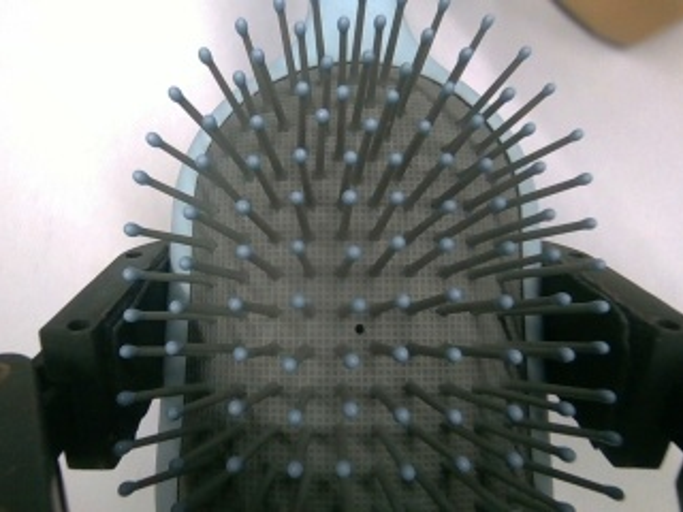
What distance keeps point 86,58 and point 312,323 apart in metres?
0.129

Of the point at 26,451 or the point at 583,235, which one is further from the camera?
the point at 583,235

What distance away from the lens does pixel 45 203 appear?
13.5 centimetres

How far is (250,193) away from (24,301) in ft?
0.322

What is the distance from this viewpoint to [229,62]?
14.7 cm

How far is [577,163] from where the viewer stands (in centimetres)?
15.0

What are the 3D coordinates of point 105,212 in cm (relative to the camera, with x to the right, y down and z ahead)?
(-7.2, -1.3, 13.6)

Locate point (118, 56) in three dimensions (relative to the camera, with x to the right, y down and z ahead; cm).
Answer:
(-7.2, -6.4, 14.4)

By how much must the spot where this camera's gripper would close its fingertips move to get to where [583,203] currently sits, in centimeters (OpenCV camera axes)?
(7.3, -2.3, 3.5)

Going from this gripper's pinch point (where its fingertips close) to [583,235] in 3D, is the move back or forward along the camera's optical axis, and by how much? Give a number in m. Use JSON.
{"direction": "forward", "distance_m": 0.033}

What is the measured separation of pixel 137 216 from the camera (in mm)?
137

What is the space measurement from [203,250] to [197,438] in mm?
29

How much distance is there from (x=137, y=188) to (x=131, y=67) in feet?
0.134

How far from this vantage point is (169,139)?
0.141 m

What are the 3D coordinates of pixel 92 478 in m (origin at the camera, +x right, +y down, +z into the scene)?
(-0.068, 0.061, 0.122)

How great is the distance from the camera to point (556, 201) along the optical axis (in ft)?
0.482

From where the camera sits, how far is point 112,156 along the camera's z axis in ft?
0.455

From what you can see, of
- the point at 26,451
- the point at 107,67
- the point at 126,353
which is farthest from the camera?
the point at 107,67

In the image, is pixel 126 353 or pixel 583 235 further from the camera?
pixel 583 235

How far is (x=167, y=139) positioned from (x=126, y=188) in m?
0.020

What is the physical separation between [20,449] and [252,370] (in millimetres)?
32

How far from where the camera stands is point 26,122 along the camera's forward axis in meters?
0.138

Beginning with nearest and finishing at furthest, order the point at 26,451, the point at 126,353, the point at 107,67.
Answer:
the point at 26,451 < the point at 126,353 < the point at 107,67

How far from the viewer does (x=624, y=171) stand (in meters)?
0.151

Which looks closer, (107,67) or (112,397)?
(112,397)

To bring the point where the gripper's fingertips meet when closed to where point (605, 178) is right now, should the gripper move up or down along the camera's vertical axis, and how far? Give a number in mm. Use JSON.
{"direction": "up", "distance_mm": 31}

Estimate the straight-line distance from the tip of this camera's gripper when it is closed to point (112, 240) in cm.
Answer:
7.4
